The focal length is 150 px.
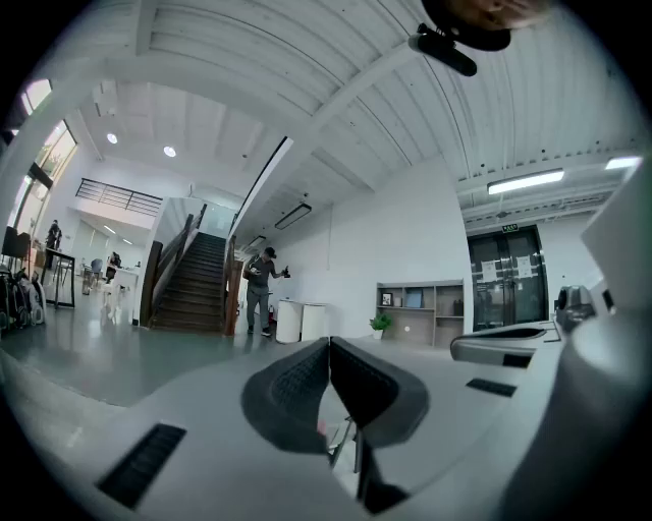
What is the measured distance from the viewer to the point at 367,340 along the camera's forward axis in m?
1.33

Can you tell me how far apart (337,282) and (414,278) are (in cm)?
112.2

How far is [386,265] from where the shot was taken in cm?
173.9

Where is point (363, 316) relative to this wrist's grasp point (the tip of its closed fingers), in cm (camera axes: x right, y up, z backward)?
(45.9, -64.4, -171.6)

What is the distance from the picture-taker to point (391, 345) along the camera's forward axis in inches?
46.43

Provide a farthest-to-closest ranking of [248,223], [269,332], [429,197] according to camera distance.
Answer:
[248,223]
[269,332]
[429,197]

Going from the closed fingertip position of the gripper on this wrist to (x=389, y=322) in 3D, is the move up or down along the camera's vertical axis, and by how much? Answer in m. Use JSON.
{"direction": "down", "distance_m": 0.561}

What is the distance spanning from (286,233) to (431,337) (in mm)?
3853

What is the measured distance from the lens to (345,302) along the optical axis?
6.861 feet

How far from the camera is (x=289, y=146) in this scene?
4.658ft

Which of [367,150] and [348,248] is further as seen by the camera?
[348,248]

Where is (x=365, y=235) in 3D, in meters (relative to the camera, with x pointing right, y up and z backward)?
(0.546, 0.356, -2.074)

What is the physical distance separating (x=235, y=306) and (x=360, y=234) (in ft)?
7.53

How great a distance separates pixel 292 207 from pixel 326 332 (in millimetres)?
2409

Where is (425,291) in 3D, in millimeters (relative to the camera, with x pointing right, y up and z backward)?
(965, -295, -1327)

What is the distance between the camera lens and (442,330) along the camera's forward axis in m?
1.11

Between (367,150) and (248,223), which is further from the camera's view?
(248,223)

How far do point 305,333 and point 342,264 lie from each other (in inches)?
43.85

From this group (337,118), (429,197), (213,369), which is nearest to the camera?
(213,369)

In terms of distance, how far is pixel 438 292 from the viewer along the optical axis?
1226 mm

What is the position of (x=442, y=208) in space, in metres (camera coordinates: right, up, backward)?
(1.217, 0.555, -1.332)

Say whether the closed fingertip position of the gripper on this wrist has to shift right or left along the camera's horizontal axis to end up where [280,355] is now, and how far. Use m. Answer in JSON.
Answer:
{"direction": "left", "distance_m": 0.582}

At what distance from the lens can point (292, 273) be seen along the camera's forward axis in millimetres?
3394

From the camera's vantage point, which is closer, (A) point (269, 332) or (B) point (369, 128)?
(B) point (369, 128)

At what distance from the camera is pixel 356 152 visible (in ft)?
5.21

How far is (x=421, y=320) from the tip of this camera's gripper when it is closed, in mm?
1580

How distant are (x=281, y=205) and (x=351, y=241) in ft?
5.46
